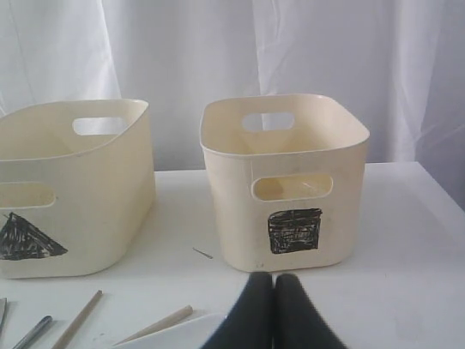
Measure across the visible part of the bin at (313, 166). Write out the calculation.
Physical size ~ 14.7 cm
Edges: (211, 187), (362, 178)
Size in pixels = sqrt((362 - 211)**2 + (187 - 178)**2) = 151 px
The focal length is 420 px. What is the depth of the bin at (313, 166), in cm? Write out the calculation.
Distance from the camera = focal length * physical size / size in pixels = 420 * 14.7 / 151 = 40.9 cm
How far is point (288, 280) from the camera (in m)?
0.110
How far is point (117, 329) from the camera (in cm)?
39.2
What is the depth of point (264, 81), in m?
0.739
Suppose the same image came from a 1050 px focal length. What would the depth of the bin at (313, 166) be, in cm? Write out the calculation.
Distance from the camera = focal length * physical size / size in pixels = 1050 * 14.7 / 151 = 102.2 cm
